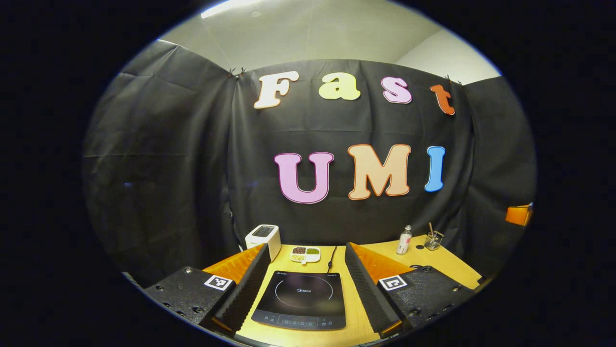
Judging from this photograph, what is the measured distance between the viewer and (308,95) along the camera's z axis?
2.660 ft

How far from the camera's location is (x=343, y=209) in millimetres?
816

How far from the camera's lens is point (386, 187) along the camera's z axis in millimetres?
777

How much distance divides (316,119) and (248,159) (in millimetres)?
486

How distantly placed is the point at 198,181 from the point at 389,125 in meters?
1.105

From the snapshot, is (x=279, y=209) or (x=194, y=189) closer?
(x=194, y=189)

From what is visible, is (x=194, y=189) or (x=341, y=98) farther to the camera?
(x=341, y=98)

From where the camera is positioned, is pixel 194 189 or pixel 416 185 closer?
pixel 194 189

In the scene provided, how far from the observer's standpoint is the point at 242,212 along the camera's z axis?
2.942ft

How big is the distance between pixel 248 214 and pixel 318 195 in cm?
46.5

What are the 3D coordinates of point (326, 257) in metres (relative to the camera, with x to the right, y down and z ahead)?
(0.095, 0.487, 0.712)

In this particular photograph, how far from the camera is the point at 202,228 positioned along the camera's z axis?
0.658 m

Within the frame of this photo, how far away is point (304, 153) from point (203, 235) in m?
0.784

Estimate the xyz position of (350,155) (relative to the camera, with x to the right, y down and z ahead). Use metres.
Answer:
(0.227, -0.126, 0.793)

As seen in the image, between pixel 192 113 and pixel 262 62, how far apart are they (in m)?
0.785

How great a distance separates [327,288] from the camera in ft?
1.336

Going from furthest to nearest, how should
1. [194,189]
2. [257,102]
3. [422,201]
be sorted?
1. [257,102]
2. [422,201]
3. [194,189]

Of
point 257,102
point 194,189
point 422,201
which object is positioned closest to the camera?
point 194,189

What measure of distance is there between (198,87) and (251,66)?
58.1 cm

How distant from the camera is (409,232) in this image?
0.615 m

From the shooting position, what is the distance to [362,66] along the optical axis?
0.743 metres

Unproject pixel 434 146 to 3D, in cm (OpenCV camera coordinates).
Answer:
(79.0, -20.8, 70.2)

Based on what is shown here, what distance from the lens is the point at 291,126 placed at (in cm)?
83.4
